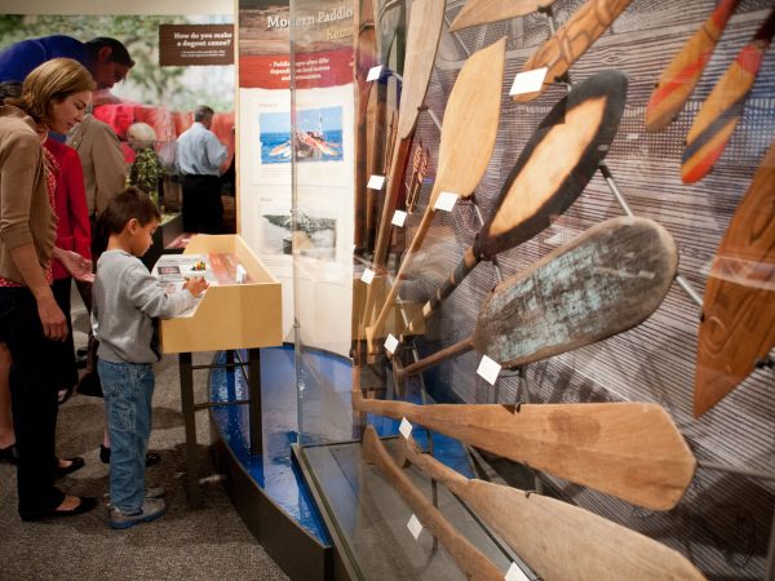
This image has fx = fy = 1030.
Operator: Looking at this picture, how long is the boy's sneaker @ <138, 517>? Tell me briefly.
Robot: Best guess, 0.21 m.
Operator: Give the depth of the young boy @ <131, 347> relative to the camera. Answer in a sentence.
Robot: It's roughly 3.54 m from the lens.
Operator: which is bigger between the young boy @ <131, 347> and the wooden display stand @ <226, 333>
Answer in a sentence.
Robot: The young boy is physically larger.
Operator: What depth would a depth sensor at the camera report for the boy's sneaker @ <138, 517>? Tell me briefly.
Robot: Around 3.78 m.
